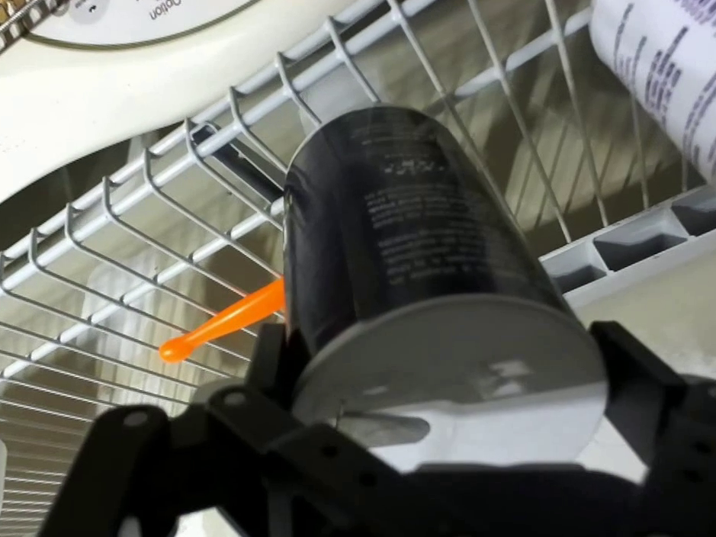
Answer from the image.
1. hey which is further back, the point at (433, 99) or the pale flat lid seen at (493, 386)
A. the pale flat lid seen at (493, 386)
B. the point at (433, 99)
B
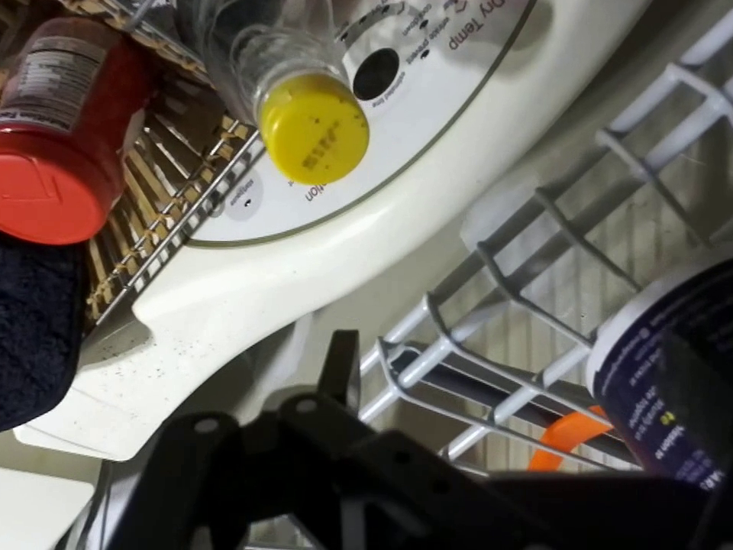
2. hey which is further back, the point at (234, 345) or the point at (240, 131)
A. the point at (240, 131)
B. the point at (234, 345)
B
